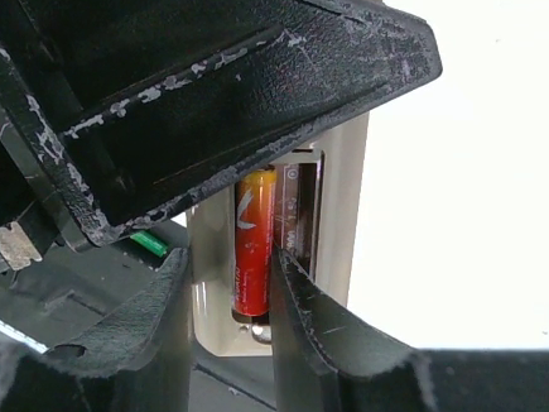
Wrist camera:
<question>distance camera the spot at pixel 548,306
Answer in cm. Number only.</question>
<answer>33.9</answer>
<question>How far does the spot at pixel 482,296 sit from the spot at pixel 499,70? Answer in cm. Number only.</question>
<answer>14.8</answer>
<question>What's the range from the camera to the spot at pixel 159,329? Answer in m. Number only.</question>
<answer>0.086</answer>
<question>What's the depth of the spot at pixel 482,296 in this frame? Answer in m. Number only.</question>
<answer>0.344</answer>
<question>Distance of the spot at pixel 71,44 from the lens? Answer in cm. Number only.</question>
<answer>9.7</answer>
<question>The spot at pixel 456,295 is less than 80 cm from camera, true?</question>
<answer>Yes</answer>
